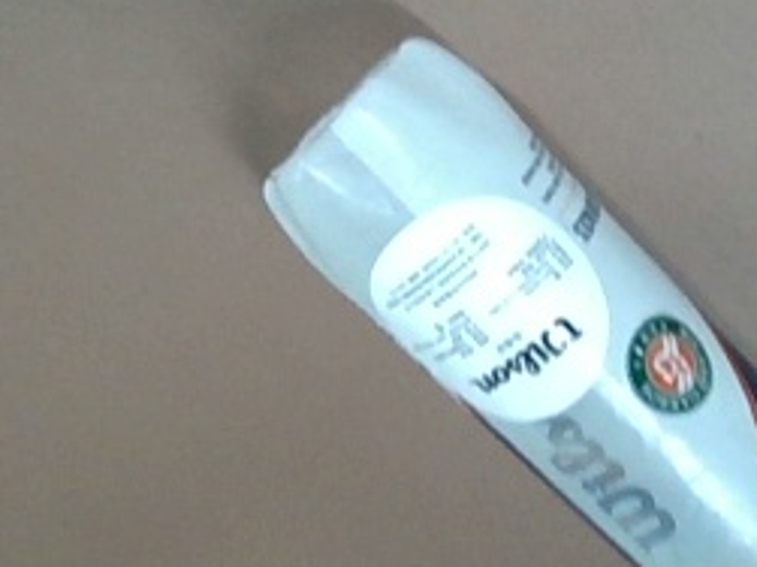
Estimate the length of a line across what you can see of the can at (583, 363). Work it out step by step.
Physical span ≈ 6.7 cm
Opposite edges: (506, 441), (668, 279)
Span in pixels = √((668 - 506)² + (441 - 279)²) = 229 px
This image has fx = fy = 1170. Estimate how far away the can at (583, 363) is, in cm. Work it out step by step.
Distance from the camera = focal length × physical span / span in pixels = 1170 × 6.7 / 229 = 34.2 cm
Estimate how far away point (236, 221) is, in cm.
39.5
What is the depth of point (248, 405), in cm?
41.8
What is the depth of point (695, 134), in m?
0.380
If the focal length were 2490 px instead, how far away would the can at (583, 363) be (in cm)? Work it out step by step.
Distance from the camera = focal length × physical span / span in pixels = 2490 × 6.7 / 229 = 72.9 cm
